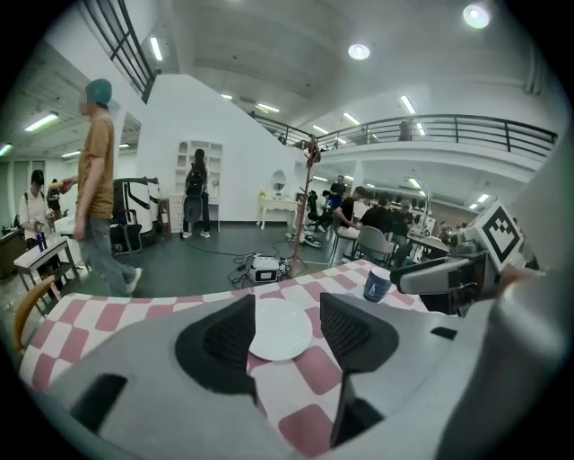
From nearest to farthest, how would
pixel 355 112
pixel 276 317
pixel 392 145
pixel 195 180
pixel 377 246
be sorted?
pixel 276 317 → pixel 377 246 → pixel 195 180 → pixel 392 145 → pixel 355 112

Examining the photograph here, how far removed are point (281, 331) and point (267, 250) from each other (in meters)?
2.06

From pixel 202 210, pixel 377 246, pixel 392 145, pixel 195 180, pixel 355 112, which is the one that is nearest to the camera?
pixel 377 246

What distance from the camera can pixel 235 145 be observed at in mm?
2783

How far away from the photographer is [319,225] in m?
4.08

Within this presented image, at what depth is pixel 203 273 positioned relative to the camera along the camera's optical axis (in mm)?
1400

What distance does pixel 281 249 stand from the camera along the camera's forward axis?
7.855 ft

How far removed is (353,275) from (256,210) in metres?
3.33

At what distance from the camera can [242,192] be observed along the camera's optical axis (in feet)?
10.60

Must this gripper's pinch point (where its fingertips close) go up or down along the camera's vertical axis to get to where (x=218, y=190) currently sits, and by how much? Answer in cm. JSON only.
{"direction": "up", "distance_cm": 94.8}

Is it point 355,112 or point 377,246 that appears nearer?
point 377,246

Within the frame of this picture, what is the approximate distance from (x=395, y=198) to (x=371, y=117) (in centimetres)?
483.9

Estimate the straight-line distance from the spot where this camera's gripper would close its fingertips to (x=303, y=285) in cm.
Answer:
32.5

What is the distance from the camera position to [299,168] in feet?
18.34

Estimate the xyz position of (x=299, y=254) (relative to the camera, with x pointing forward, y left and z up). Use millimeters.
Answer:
(2294, -204, -442)

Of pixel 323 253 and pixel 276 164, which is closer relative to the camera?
pixel 323 253

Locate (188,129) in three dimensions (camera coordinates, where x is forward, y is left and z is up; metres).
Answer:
(2.141, 2.115, 2.134)

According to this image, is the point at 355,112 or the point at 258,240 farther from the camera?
the point at 355,112

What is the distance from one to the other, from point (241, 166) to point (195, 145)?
45.75 inches

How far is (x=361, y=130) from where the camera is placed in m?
4.02

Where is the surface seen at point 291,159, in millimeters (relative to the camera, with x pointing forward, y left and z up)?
(3700, -137, 2029)

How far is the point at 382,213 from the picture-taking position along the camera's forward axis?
141.1 centimetres

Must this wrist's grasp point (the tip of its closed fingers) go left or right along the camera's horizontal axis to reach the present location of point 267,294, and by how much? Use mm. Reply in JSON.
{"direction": "left", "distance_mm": 61}

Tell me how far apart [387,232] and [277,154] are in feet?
10.60

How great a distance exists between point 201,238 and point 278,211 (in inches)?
86.54

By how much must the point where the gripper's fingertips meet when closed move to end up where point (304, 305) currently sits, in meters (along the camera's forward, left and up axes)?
(0.214, -0.037, -0.147)

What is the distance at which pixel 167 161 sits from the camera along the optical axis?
6.944 ft
